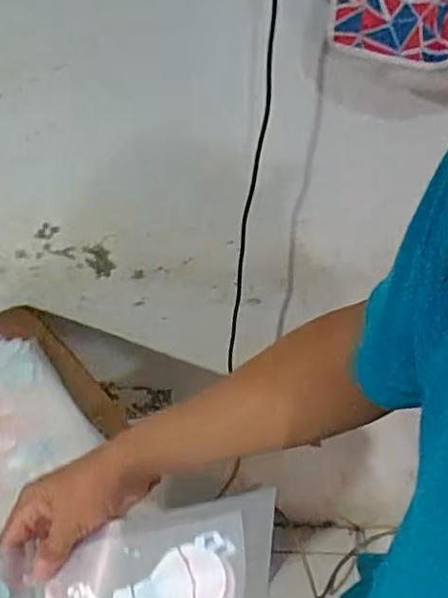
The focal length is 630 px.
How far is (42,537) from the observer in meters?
0.53

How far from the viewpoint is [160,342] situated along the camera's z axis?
116.7cm

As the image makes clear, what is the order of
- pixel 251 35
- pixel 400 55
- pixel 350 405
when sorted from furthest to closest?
pixel 251 35
pixel 400 55
pixel 350 405

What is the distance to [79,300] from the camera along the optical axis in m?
1.10

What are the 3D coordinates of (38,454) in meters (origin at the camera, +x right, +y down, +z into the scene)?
(-0.251, 0.211, 0.850)

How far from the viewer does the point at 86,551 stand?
52.0cm

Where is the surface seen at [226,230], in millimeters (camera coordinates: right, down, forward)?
(5, -103, 980)

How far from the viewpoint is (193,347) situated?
1.17 metres

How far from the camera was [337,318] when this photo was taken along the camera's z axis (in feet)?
1.54

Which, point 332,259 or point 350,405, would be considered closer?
point 350,405

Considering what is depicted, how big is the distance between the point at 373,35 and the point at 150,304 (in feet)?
1.94

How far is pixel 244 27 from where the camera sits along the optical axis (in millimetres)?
829

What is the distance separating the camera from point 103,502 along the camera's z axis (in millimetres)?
520

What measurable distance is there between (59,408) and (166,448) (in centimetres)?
45.7

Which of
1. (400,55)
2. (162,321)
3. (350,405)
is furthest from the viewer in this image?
(162,321)

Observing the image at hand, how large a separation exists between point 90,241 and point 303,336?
2.034 feet

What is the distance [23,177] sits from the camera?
100.4cm

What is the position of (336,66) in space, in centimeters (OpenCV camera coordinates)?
(12.5, -25.6, 72.3)

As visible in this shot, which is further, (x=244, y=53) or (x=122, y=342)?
(x=122, y=342)

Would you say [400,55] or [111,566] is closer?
[111,566]

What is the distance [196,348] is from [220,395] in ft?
2.21

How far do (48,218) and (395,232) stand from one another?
1.794ft

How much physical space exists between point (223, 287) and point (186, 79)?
0.33m
